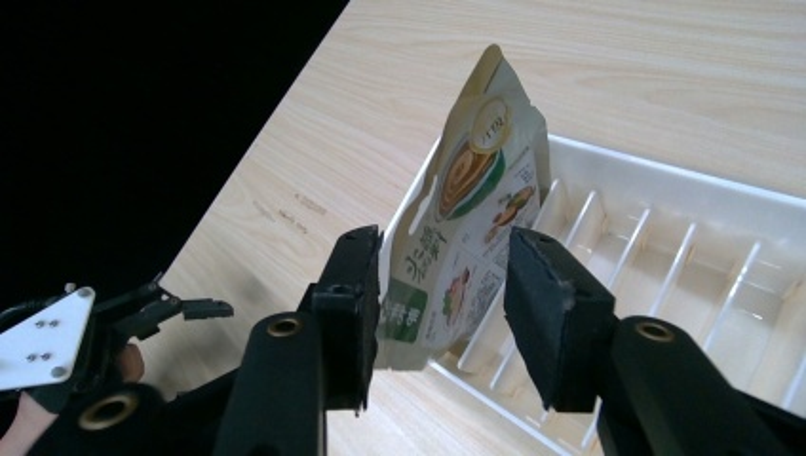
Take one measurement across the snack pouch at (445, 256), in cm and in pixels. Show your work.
Actual size ~ 12.6 cm
Edge pixels: (388, 367), (528, 99)
Size in pixels = sqrt((528 - 388)**2 + (367 - 99)**2) = 302 px
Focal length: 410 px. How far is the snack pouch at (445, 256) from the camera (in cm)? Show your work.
Distance = focal length * actual size / size in pixels = 410 * 12.6 / 302 = 17.1 cm
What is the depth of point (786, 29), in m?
0.264
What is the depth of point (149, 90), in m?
0.544
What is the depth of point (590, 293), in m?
0.071
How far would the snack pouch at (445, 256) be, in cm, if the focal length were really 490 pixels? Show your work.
Distance = focal length * actual size / size in pixels = 490 * 12.6 / 302 = 20.4 cm
